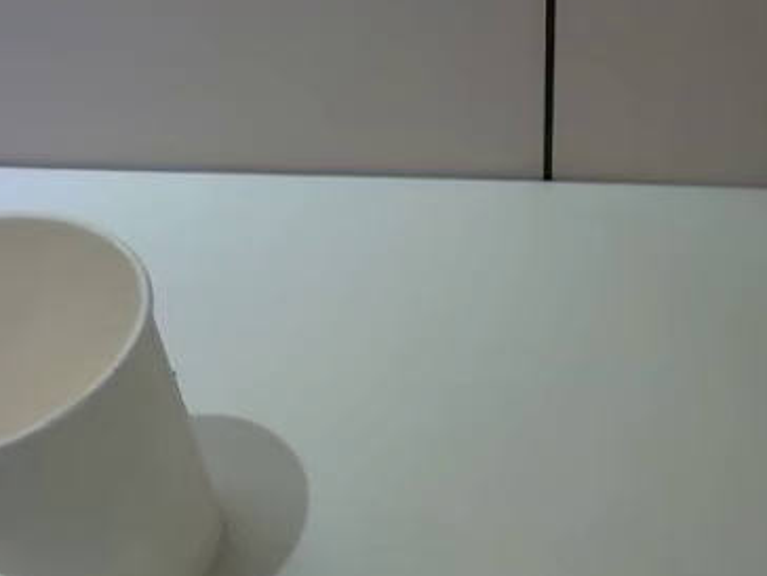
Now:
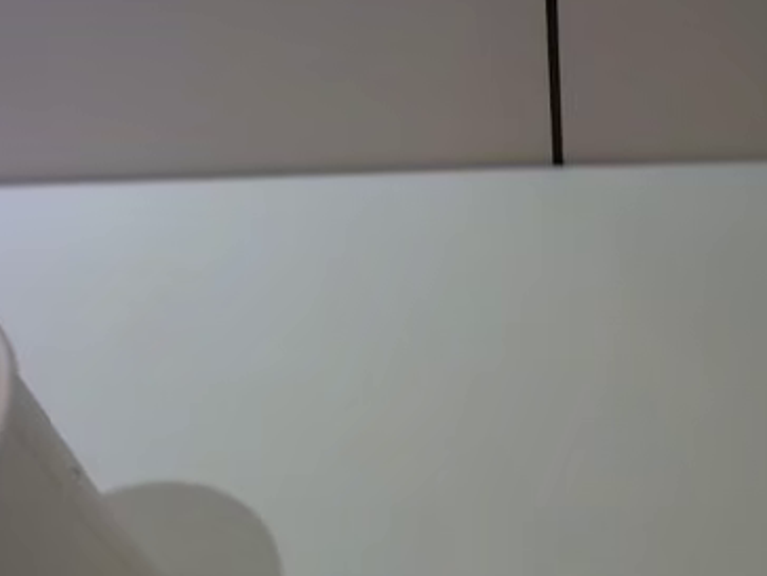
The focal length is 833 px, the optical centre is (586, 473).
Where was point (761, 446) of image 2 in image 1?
[712, 487]
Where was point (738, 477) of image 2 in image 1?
[694, 509]
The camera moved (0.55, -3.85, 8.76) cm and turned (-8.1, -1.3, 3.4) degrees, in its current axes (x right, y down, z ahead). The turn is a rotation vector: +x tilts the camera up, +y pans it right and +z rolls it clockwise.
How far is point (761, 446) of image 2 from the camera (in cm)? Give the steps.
Same point in image 1: (712, 487)
Lens distortion: small
With the camera's turn undone = (712, 487) rotated by (8.1, 1.3, -3.4) degrees = (730, 360)
Parallax in y = 360 - 446 = -86 px
Pixels from centre = 360 - 473 = -113 px
Depth = (focal length · move down - pixels from centre · move ahead) / parallax = (833 · (-3.85) - (-113) · 8.76) / (-86) = (-3207.05 - (-989.88)) / (-86) = -2217.17 / (-86) = 25.8 cm
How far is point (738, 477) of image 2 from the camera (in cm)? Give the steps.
Same point in image 1: (694, 509)
Lens distortion: small
With the camera's turn undone = (694, 509) rotated by (8.1, 1.3, -3.4) degrees = (712, 384)
Parallax in y = 384 - 477 = -93 px
Pixels from centre = 384 - 473 = -89 px
Depth = (focal length · move down - pixels from centre · move ahead) / parallax = (833 · (-3.85) - (-89) · 8.76) / (-93) = (-3207.05 - (-779.64)) / (-93) = -2427.41 / (-93) = 26.1 cm
